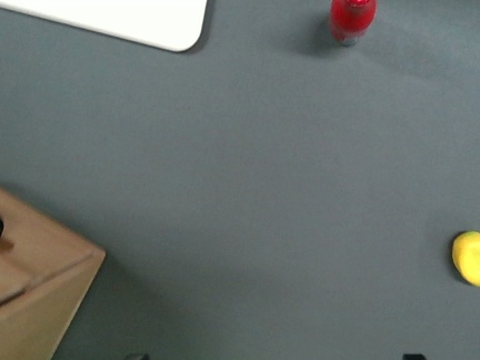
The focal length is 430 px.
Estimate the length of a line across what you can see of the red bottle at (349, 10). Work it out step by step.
Real size ≈ 5.3 cm
Edge pixels: (330, 10), (376, 10)
Apparent size = 376 − 330 = 46 px
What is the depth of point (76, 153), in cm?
65.1
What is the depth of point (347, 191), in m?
0.648
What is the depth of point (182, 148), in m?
0.643
